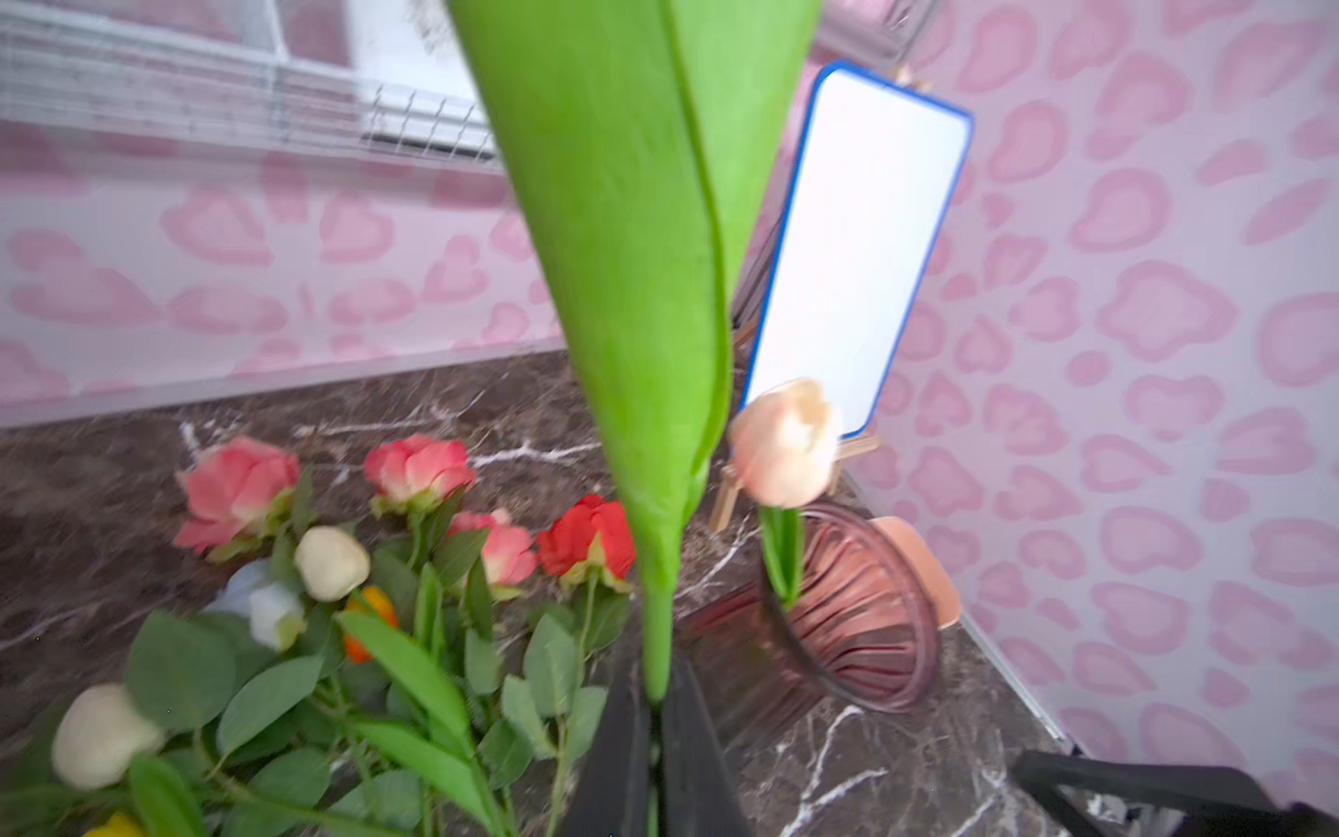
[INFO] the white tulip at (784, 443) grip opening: 3.5 cm.
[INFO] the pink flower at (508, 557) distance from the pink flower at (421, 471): 9.1 cm.
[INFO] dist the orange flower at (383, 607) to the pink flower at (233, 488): 12.3 cm.
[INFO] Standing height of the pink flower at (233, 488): 5.7 cm.
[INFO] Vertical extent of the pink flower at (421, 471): 6.5 cm.
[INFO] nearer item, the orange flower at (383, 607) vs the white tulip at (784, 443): The white tulip.
